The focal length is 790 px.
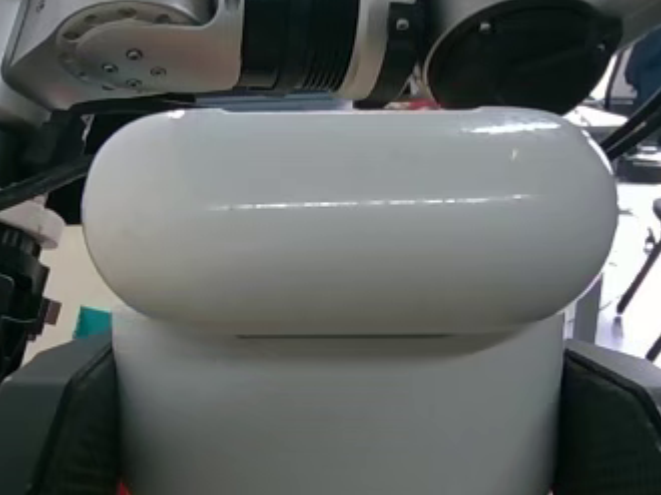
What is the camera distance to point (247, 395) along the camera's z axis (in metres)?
0.082

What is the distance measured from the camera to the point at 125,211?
0.075m

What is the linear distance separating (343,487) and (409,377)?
0.014m

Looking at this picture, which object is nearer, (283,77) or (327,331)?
(327,331)

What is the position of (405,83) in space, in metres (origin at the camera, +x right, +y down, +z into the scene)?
(0.028, -0.061, 0.304)

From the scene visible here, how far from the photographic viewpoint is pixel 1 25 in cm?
27.9

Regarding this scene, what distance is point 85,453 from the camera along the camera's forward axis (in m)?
0.074

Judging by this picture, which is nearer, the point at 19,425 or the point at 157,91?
the point at 19,425

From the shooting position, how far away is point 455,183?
75 mm

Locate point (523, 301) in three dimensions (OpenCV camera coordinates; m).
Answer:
(0.018, 0.005, 0.077)

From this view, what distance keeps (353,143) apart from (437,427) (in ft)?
0.102

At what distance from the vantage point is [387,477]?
0.277ft

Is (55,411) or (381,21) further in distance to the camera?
(381,21)

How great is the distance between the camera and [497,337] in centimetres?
8.2

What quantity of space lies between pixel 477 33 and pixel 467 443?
0.224 meters

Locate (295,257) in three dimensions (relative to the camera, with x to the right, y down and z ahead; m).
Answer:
(-0.003, 0.001, 0.073)

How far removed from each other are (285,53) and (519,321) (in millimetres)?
223

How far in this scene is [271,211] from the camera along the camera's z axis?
0.241 ft

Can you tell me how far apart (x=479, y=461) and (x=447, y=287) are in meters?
0.022

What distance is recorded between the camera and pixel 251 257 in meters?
0.073

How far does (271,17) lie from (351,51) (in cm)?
3.1
